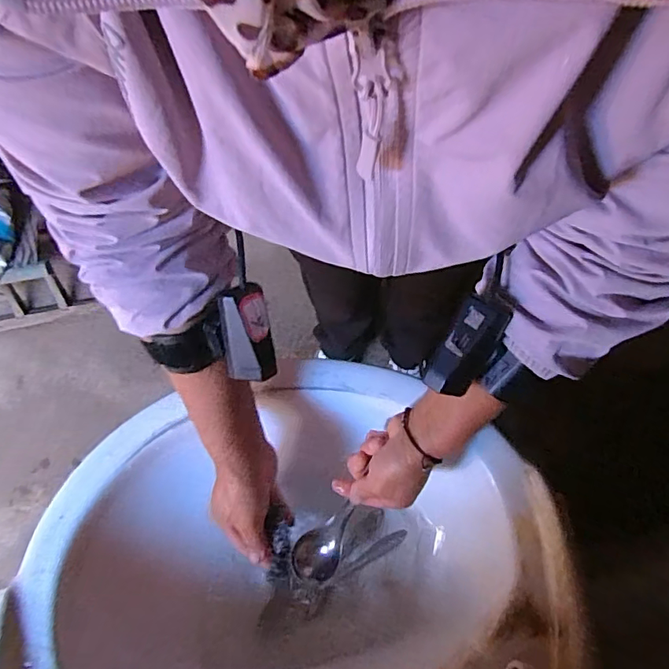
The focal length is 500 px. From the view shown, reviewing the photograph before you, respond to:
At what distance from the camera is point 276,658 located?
0.493 m

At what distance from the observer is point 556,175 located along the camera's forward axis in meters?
0.186

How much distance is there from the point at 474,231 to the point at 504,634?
0.355 meters

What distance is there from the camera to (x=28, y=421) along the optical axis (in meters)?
1.209

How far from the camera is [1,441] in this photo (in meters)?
1.192

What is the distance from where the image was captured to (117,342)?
128.4 cm

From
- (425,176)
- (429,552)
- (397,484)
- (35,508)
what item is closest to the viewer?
(425,176)

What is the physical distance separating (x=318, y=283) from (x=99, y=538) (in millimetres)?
564

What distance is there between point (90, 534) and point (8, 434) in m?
0.908

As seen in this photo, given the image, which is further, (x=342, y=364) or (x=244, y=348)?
(x=342, y=364)

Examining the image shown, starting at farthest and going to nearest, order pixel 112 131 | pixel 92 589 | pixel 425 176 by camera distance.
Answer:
pixel 92 589 > pixel 112 131 > pixel 425 176

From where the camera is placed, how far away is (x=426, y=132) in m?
0.184

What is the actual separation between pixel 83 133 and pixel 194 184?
5.0cm

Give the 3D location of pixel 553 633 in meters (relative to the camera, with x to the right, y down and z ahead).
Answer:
(0.181, 0.246, 0.401)

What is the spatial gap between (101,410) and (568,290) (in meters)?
1.196

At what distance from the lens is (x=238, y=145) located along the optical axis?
0.198 meters

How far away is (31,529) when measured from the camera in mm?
1192

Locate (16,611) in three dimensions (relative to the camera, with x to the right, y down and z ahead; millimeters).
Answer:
(-268, 234, 429)

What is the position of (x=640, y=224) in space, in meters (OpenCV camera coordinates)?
(0.157, -0.056, 0.254)

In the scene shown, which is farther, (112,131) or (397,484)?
(397,484)

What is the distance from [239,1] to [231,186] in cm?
12.3

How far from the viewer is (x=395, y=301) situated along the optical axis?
946 millimetres
